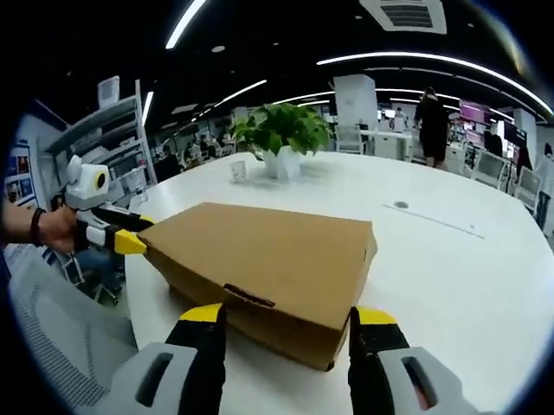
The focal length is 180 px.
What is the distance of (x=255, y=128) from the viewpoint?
0.581 metres

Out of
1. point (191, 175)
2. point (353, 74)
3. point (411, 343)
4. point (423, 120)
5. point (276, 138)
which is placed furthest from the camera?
point (353, 74)

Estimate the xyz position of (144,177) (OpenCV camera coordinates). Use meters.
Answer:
(-1.662, -0.520, 1.638)

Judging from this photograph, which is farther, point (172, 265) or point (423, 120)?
point (423, 120)

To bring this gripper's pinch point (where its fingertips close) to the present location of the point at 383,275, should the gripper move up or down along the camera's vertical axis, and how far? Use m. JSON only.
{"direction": "down", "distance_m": 0.025}

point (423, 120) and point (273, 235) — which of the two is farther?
point (423, 120)

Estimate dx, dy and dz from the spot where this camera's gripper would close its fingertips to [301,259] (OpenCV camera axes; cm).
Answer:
(0.1, -2.8, 0.3)

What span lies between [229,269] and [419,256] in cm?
29.9

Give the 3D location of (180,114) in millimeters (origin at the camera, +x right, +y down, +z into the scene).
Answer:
(-3513, -3599, 4613)

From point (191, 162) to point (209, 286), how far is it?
5.666 metres

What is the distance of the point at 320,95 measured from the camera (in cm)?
490.6

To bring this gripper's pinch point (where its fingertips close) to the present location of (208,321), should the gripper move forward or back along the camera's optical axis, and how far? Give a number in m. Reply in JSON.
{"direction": "back", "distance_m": 0.045}

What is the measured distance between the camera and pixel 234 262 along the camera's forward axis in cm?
13.6

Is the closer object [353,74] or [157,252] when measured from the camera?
[157,252]

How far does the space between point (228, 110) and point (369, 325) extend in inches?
267.79

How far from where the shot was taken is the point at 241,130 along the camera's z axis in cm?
59.9

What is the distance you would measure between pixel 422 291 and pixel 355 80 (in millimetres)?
6104

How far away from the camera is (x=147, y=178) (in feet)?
5.762

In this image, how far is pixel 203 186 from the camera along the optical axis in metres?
0.816

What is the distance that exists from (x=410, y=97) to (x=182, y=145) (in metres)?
7.809

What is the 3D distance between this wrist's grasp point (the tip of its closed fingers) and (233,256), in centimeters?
6.2

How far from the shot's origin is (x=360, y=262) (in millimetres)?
122

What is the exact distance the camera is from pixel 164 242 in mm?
174

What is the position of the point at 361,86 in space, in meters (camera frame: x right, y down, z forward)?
(2.274, -4.038, 4.017)

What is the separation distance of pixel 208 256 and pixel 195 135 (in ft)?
21.158

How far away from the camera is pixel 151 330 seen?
7.25 inches

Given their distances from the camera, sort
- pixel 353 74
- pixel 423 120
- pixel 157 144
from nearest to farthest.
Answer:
pixel 423 120, pixel 353 74, pixel 157 144
